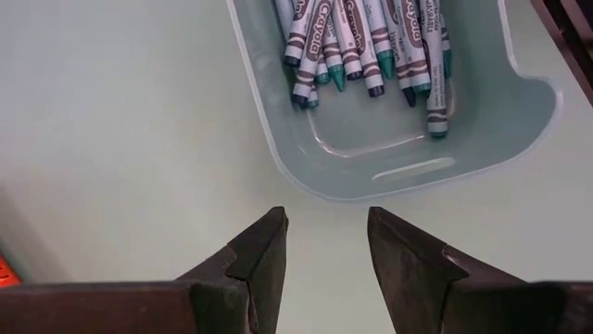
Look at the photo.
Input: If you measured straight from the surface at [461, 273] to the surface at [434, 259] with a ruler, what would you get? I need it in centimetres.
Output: 0.7 cm.
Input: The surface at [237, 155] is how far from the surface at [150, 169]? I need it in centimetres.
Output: 5.5 cm.
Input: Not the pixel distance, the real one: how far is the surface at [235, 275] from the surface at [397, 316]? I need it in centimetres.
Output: 4.9 cm.
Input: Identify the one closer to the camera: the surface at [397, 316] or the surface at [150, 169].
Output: The surface at [397, 316].
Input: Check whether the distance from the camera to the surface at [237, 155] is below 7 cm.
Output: No.
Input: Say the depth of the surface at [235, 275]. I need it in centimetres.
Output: 6.0 cm.
